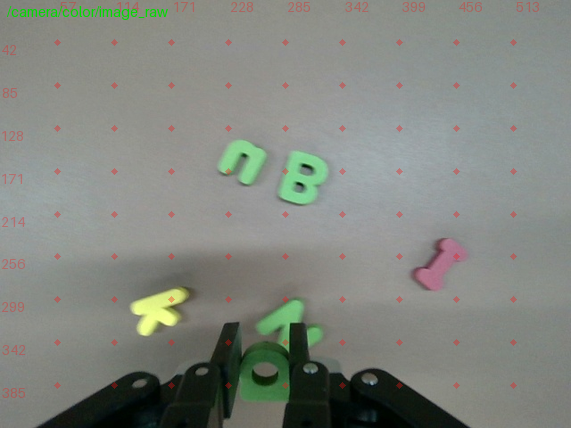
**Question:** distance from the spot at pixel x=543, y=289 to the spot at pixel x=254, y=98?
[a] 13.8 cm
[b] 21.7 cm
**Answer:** [b]

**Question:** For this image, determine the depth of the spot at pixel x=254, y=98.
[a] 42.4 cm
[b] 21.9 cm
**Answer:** [b]

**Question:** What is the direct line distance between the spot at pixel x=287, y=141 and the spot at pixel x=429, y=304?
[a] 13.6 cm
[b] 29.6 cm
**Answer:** [a]

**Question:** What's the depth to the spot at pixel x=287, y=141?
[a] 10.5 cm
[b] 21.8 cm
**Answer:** [b]

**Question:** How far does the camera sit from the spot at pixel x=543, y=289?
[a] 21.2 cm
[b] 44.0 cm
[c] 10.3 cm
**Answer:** [a]

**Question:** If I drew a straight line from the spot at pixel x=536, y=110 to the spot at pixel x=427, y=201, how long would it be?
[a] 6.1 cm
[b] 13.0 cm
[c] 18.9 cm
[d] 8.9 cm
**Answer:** [d]

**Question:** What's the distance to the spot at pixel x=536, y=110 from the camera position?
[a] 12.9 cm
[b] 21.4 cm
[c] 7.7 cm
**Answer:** [b]

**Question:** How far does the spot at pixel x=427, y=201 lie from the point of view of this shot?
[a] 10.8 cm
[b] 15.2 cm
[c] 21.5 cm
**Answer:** [c]

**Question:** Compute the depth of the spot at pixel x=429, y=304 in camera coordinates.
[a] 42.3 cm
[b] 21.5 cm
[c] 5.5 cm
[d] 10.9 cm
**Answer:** [b]

